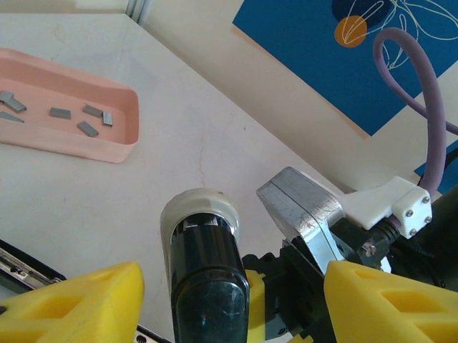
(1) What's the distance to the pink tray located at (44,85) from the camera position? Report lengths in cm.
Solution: 39.2
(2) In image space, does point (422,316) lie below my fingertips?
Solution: yes
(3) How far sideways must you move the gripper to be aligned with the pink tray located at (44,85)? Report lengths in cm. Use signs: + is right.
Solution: -26.5
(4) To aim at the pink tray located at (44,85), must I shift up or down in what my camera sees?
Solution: up
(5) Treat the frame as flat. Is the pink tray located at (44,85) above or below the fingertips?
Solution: above
